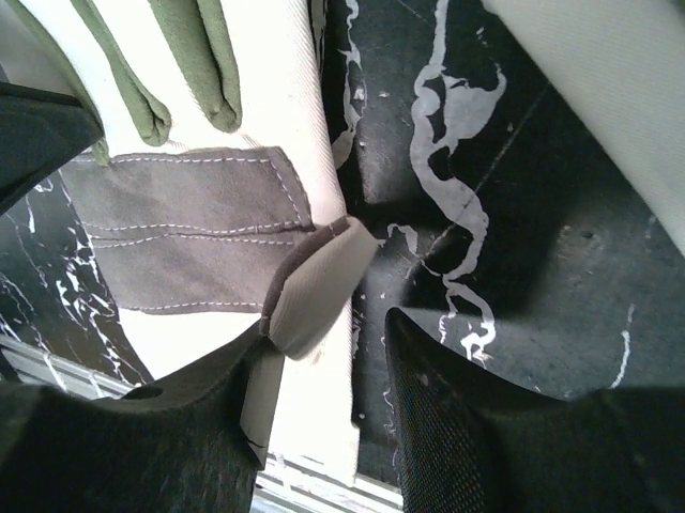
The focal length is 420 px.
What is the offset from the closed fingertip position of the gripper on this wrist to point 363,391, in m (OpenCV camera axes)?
(0.012, 0.040, 0.043)

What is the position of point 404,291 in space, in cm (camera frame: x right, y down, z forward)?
(2.2, 1.1, 15.2)

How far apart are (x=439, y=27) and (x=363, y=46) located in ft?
0.068

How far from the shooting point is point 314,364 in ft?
0.583

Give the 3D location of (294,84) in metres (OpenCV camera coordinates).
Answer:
(-0.013, -0.049, 0.116)

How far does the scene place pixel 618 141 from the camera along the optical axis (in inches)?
3.85

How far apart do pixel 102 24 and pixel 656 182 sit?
15.8 centimetres

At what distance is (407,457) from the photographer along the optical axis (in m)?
0.096

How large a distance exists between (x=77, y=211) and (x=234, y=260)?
0.086 metres

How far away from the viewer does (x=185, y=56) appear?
0.118 metres

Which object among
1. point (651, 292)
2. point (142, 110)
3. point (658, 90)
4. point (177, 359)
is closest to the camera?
point (658, 90)

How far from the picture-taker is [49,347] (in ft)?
1.016

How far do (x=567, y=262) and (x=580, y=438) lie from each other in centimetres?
10.0

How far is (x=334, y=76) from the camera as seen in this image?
0.395 feet

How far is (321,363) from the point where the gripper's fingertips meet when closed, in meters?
0.036

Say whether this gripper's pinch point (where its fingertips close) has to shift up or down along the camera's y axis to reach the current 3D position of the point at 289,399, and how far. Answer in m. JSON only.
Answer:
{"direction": "down", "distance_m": 0.045}

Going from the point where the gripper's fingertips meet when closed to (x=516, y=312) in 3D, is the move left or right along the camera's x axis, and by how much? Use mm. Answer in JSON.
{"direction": "right", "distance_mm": 60}

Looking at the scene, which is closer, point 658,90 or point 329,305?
point 658,90

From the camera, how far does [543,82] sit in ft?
0.332

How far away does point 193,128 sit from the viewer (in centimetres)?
13.8

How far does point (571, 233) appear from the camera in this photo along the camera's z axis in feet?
0.387

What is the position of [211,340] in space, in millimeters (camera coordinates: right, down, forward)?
(-62, 37, 197)

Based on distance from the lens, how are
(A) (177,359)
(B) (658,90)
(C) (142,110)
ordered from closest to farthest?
(B) (658,90), (C) (142,110), (A) (177,359)

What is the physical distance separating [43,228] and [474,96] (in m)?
0.230

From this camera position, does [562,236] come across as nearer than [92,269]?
Yes

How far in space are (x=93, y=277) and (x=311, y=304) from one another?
16.6 centimetres

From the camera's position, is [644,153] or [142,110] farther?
[142,110]
